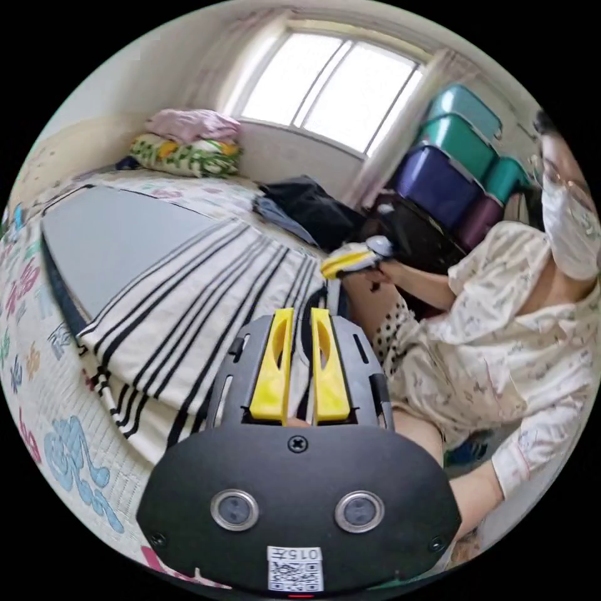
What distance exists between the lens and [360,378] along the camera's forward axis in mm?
73

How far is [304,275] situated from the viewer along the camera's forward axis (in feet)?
1.65

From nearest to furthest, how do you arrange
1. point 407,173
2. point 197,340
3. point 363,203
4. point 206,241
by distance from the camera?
1. point 197,340
2. point 206,241
3. point 407,173
4. point 363,203

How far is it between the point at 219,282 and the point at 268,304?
0.12m

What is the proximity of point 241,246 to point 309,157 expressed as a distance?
4.933 ft

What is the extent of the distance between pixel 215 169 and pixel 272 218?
43.90 inches

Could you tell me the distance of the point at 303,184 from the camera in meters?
0.78

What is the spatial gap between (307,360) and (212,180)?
165.6cm

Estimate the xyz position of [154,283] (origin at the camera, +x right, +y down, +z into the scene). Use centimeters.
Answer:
(-30.2, -4.7, 28.4)

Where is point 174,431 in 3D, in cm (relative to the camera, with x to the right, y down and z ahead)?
(-16.5, 16.2, 15.6)

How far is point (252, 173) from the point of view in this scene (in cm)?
151.7

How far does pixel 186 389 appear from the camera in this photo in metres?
0.20

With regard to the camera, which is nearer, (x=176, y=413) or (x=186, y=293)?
(x=176, y=413)

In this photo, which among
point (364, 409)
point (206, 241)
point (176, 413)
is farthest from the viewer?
point (206, 241)

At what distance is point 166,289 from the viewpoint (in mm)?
288

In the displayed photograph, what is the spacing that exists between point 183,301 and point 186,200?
73.6 cm

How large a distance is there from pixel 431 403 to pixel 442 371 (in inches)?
3.14

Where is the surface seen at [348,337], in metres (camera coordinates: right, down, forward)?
(0.026, 0.017, 0.094)

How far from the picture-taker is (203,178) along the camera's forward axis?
1.16 metres

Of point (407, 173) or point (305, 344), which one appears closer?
point (305, 344)

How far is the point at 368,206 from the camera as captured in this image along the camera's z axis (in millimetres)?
1244

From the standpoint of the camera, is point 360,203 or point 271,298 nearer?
point 271,298

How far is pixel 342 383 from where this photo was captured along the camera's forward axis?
7.2 centimetres
